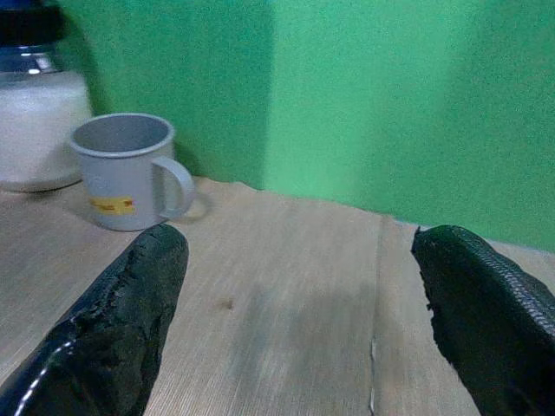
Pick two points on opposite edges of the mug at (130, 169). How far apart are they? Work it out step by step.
Actual size ≈ 7.4 cm
Edges: (84, 185), (174, 156)
Size in pixels = sqrt((174 - 84)^2 + (185 - 156)^2) = 95 px
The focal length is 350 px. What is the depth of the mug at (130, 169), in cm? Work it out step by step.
Distance = focal length * actual size / size in pixels = 350 * 7.4 / 95 = 27.3 cm
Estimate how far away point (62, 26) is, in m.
0.303
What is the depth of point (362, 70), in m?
0.277
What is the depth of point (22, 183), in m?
0.323
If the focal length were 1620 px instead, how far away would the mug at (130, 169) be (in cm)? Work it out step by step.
Distance = focal length * actual size / size in pixels = 1620 * 7.4 / 95 = 126.2 cm
